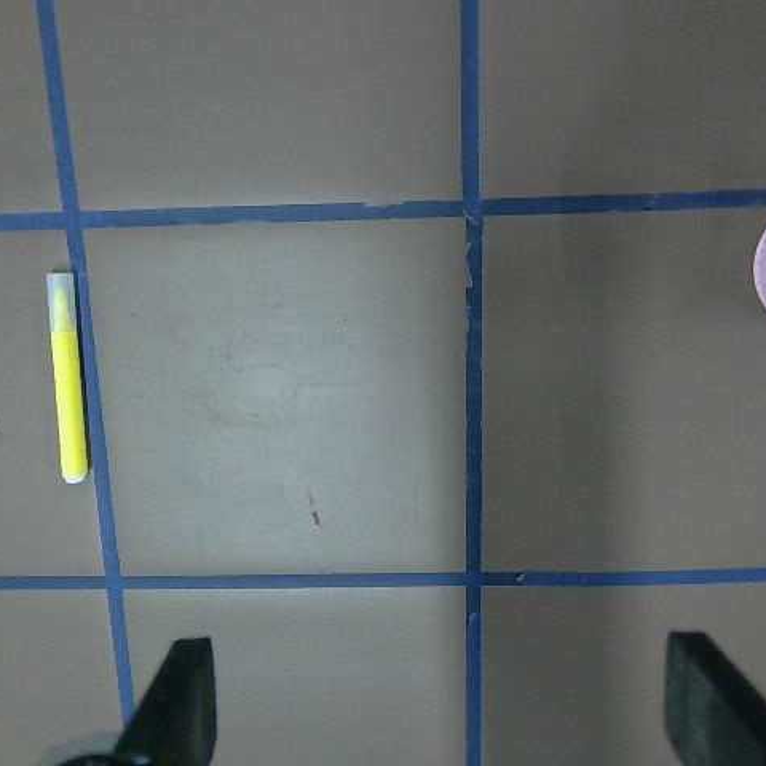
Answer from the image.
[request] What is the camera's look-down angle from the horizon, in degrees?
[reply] 77
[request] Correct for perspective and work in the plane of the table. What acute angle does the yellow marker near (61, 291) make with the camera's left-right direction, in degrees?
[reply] 89
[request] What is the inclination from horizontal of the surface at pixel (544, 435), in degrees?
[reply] 0
